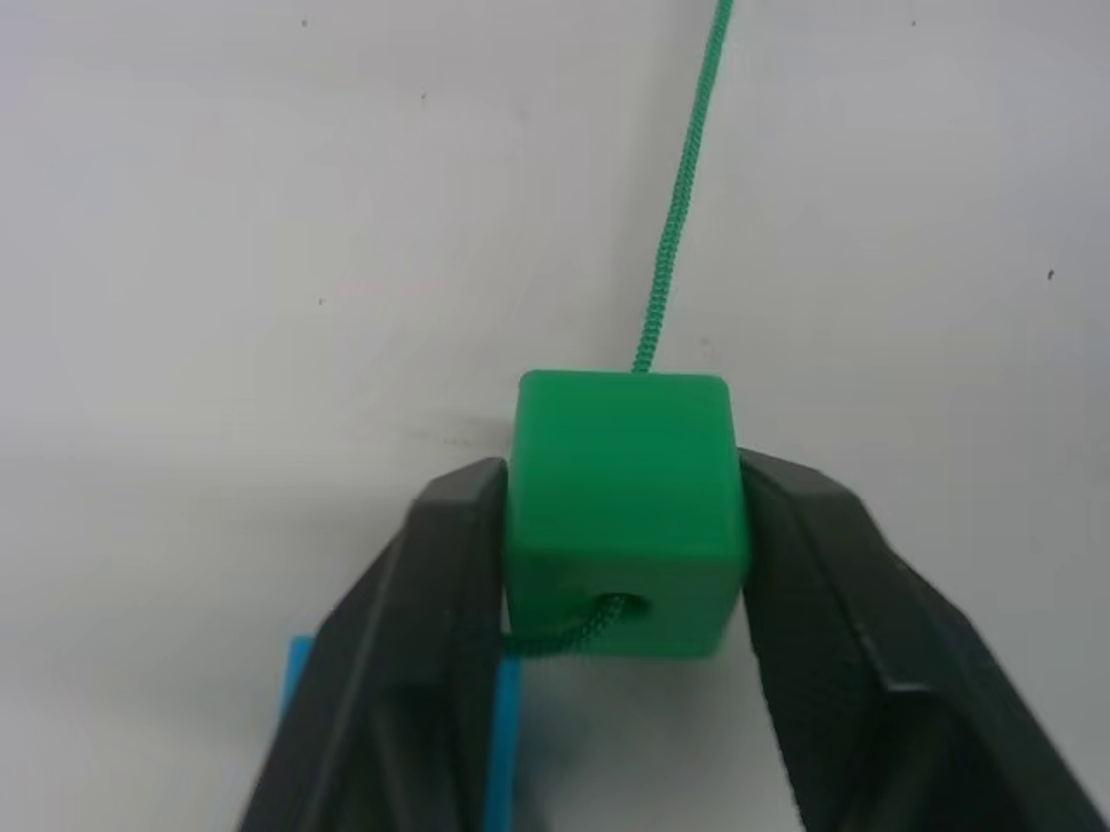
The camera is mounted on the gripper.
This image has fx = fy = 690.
(1) For a two-finger grasp, how wide is the block?
Solution: 0.028 m
(2) Report the depth value at the block.
Solution: 0.081 m
